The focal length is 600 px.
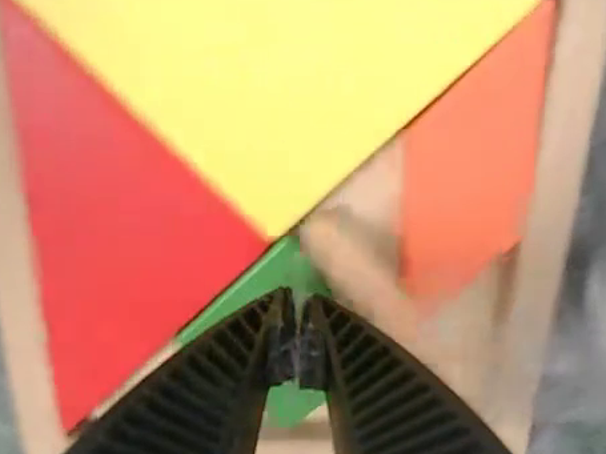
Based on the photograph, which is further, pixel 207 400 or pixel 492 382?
pixel 492 382

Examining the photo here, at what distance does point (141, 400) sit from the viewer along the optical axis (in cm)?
9.5

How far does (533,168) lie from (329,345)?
0.057m

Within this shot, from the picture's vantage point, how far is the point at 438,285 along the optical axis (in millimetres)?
138

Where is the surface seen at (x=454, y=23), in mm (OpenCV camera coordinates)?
(29, -39, 114)

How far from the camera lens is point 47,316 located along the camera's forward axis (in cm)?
13.9

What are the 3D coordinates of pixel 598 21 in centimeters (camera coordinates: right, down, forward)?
(5.7, -4.0, 11.4)

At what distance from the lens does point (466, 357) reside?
151 mm

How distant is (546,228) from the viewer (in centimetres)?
13.2

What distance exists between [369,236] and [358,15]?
4.7cm

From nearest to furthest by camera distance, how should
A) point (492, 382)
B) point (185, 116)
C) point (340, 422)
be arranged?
point (340, 422) < point (185, 116) < point (492, 382)

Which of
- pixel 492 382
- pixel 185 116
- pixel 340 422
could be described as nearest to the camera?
pixel 340 422

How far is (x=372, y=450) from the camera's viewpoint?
8.8cm

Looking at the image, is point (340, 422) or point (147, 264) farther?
point (147, 264)

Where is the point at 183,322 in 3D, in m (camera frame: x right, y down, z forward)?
(-0.027, 0.022, 0.139)

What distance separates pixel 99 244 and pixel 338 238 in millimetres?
52

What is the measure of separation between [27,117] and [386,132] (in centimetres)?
7.2

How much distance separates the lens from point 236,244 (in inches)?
5.18

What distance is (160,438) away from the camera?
0.293 ft

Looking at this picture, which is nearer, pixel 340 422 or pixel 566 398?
pixel 340 422

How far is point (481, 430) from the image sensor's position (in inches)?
3.53
